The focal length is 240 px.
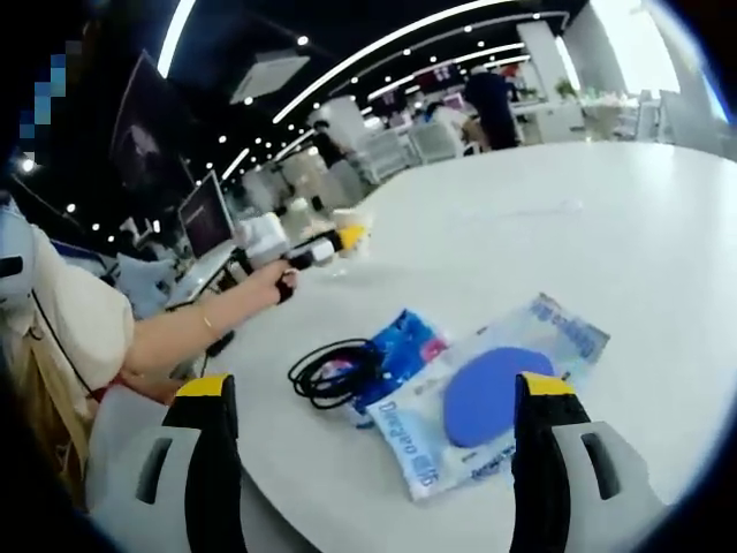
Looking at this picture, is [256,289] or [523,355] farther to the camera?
[256,289]

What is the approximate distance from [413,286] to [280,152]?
16.629 feet

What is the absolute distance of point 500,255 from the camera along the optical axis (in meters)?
0.330

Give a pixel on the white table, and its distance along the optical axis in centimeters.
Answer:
(553, 230), 31.0 centimeters

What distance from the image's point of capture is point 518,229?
35.7 cm

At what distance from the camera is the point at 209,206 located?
2.054 feet

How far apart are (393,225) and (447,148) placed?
6.429 feet

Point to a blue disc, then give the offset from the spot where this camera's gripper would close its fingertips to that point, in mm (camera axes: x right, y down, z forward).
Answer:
(489, 398), offset (85, 49, 39)

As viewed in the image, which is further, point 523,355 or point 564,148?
point 564,148

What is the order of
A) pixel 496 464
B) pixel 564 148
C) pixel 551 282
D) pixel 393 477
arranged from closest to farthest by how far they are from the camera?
pixel 496 464, pixel 393 477, pixel 551 282, pixel 564 148

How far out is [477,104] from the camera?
1.870m

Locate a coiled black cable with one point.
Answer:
(334, 375)

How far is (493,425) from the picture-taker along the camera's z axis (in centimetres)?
14.8

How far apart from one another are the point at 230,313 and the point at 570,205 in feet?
1.956

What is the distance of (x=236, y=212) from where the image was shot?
4464mm

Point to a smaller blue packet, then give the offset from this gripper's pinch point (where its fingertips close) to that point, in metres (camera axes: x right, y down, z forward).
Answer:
(397,351), offset (0.015, 0.030, 0.123)

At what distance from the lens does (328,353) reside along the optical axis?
0.964ft

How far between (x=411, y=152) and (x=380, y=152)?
383 millimetres

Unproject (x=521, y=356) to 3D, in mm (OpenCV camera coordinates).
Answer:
(131, 75, 180)

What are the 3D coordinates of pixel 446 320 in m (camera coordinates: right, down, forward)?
(0.088, 0.058, 0.282)

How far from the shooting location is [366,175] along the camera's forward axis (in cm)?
293.0
